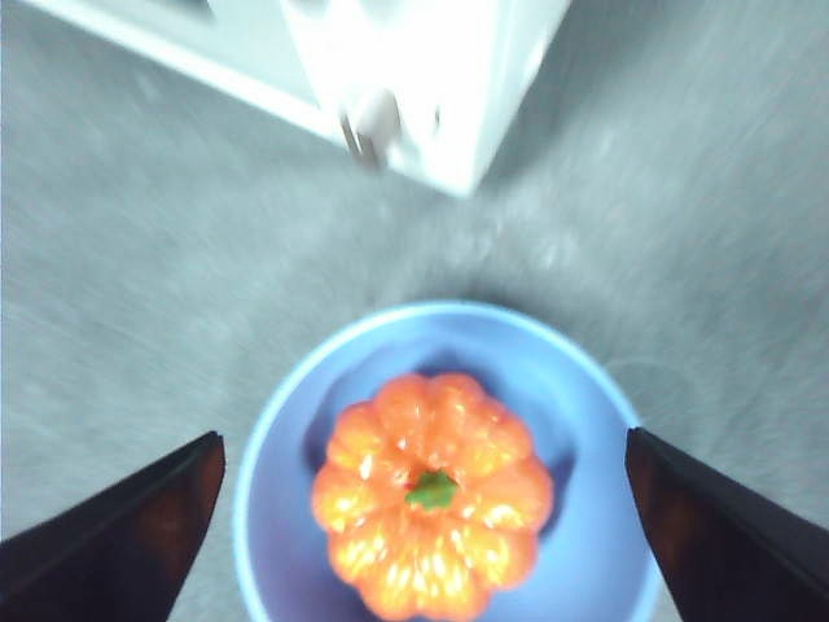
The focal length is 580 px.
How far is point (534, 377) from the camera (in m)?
0.228
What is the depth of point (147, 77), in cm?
27.6
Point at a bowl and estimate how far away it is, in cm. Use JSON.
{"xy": [292, 415], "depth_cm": 20.4}
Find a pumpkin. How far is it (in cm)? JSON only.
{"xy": [434, 498], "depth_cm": 18.3}
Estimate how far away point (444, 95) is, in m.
0.159
